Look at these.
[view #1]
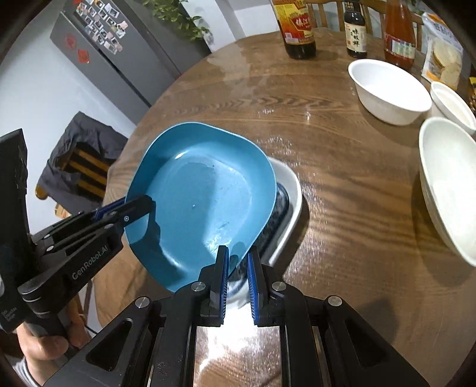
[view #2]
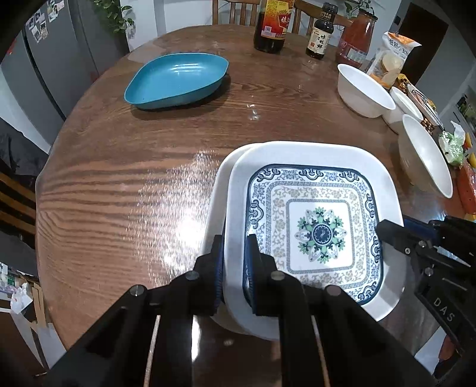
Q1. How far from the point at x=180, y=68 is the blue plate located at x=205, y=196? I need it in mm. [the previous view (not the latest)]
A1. 1209

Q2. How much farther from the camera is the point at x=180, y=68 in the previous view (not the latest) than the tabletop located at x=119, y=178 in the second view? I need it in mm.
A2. 768

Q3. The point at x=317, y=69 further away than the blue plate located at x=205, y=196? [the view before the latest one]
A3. Yes.

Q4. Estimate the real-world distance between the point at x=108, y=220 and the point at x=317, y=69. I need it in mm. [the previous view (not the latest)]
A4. 363

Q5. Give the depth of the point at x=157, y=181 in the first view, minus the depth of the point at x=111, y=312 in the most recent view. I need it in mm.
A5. 119

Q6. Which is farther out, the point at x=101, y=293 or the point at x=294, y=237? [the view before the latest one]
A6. point at x=101, y=293

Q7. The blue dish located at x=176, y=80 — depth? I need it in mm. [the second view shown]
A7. 212

